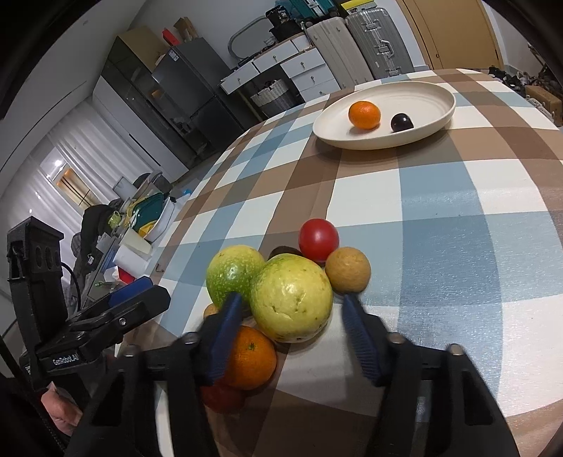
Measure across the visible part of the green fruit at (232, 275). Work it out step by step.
Actual span ≈ 4.9 cm
Opposite edges: (218, 308), (245, 245)
Apparent span = √((245 - 218)² + (308 - 245)²) = 69 px
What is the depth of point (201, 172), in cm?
245.4
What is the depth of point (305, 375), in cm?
11.2
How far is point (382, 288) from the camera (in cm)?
12.1
